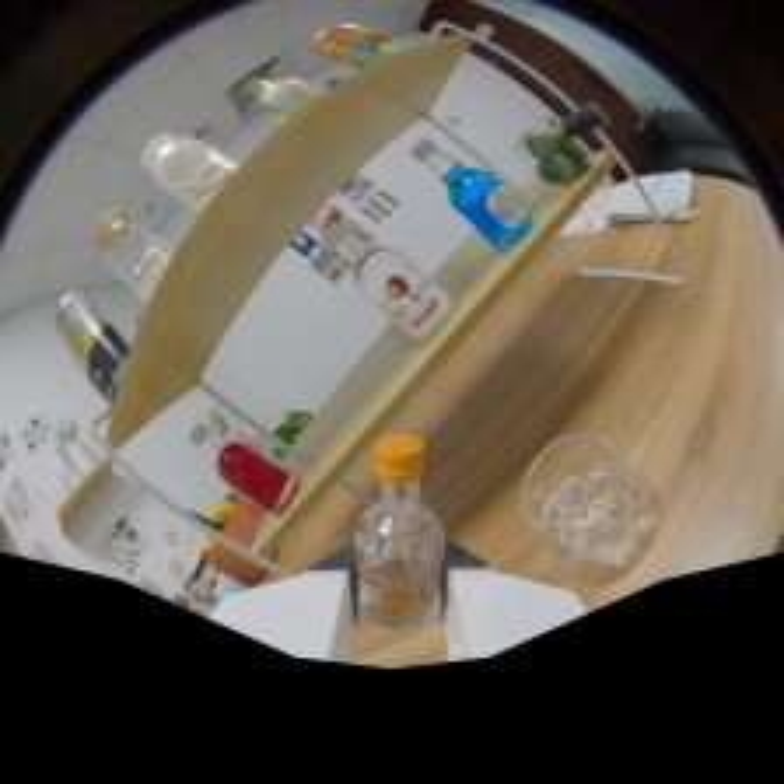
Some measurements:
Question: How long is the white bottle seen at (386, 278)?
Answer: 6.4 cm.

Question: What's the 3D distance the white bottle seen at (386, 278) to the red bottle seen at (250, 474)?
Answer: 17.4 cm.

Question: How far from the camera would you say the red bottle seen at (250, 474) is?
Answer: 21.3 cm.

